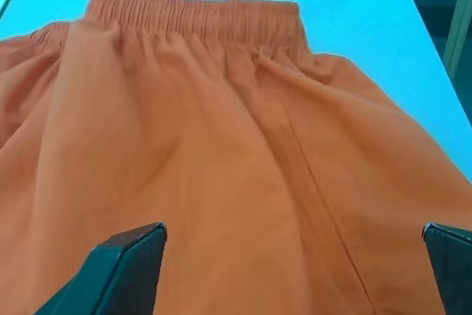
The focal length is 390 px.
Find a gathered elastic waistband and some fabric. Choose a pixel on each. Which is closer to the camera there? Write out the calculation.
Gathered elastic waistband: at (249, 22), depth ~ 23.4 cm
Fabric: at (189, 114), depth ~ 19.8 cm
Depths: 19.8 < 23.4
Answer: fabric
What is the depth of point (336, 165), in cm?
17.9
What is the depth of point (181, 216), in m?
0.170
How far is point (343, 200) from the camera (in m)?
0.168
